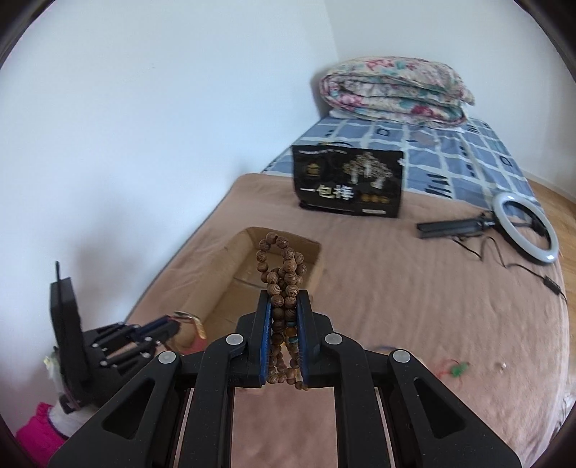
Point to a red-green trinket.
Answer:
(455, 369)

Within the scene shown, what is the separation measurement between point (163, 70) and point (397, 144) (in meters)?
0.769

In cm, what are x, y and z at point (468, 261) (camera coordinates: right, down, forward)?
(35.3, 4.2, 31.4)

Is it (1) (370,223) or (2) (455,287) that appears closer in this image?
(2) (455,287)

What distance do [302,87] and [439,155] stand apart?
2.085 feet

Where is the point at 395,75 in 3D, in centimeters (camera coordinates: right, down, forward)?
(46.8, -68.0, 64.7)

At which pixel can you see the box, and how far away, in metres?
(230,248), 0.404 metres

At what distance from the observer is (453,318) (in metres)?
0.258

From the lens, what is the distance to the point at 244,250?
43.3 centimetres

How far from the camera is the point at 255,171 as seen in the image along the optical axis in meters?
0.711

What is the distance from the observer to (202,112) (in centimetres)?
47.5

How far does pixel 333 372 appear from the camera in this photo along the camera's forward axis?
6.3cm

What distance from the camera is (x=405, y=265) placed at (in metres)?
0.352

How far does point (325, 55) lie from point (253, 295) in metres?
1.278

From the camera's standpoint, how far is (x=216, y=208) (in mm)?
595

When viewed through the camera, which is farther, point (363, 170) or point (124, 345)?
point (363, 170)

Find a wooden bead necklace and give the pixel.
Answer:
(283,266)

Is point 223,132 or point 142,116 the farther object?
point 223,132

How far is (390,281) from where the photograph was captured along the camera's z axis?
0.339 m

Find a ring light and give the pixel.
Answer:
(525, 224)

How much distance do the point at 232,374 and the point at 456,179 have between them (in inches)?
27.92
